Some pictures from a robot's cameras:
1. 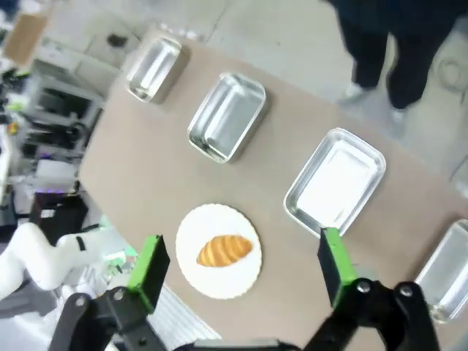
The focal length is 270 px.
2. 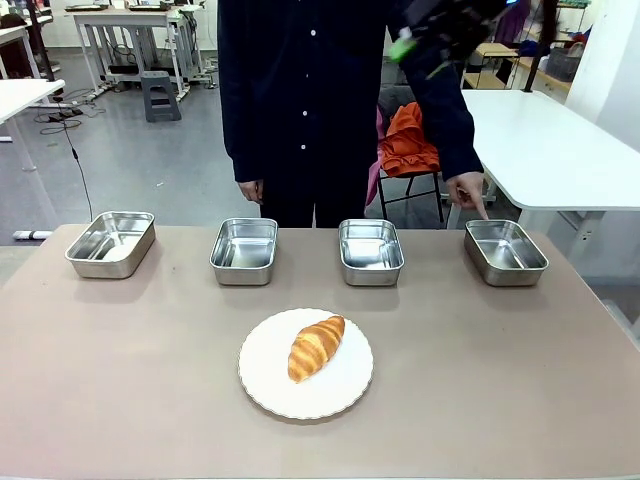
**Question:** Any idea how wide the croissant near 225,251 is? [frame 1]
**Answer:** Somewhere near 0.064m.

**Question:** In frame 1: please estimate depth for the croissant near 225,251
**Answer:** The depth is 0.510m.

